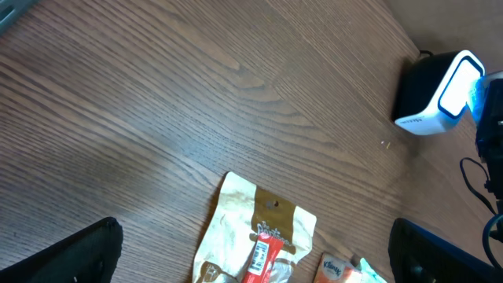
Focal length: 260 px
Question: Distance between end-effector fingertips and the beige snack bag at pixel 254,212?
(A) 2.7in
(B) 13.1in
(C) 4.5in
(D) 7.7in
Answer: D

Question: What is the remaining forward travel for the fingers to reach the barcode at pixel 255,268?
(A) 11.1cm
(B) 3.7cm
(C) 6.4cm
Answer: A

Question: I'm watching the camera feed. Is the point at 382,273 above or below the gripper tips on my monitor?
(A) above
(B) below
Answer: B

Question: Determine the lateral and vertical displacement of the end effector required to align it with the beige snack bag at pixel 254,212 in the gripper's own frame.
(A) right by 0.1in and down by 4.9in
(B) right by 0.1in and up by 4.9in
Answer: A

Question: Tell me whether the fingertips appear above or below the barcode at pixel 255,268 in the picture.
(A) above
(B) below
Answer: A

